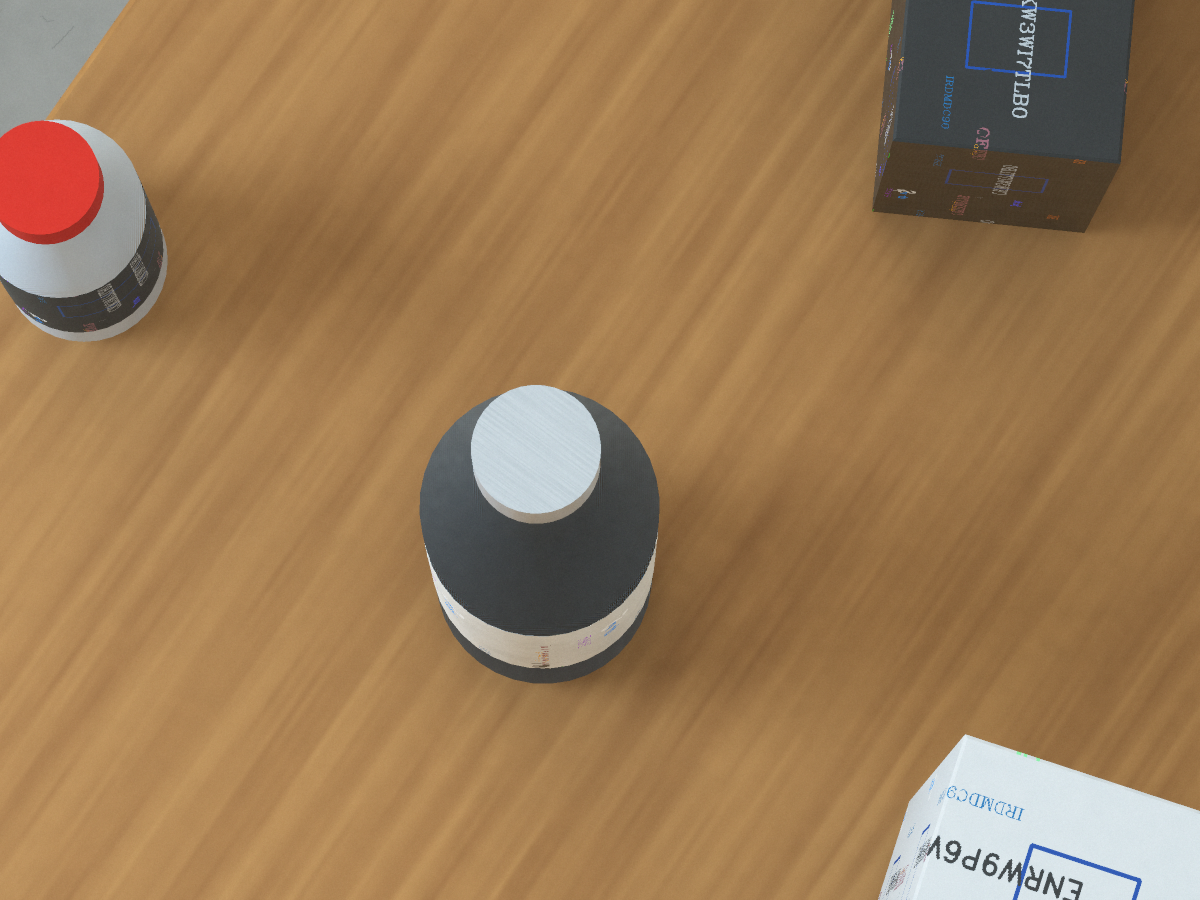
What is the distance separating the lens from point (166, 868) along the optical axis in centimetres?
132.2

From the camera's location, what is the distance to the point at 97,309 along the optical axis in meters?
1.303

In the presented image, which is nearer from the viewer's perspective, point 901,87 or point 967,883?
point 967,883

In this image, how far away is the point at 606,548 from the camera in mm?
1173

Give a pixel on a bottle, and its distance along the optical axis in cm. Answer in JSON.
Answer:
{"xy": [76, 231], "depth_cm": 124.4}

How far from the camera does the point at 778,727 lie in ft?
4.360

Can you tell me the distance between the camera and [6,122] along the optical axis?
2.108 m

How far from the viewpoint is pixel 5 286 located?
1.302m

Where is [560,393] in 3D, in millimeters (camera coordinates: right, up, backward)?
(-9, 13, -1109)

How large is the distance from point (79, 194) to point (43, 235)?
1.4 cm

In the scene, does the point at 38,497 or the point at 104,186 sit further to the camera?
the point at 38,497

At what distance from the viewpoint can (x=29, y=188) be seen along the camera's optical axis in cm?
123.7

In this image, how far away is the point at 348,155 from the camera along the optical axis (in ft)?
4.439

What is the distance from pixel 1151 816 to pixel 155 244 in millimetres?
342

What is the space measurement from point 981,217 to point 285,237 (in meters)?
0.195

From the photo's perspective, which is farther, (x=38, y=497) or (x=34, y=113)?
(x=34, y=113)

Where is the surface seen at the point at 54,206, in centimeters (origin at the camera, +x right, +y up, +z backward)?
(-14.0, 6.3, -123.6)
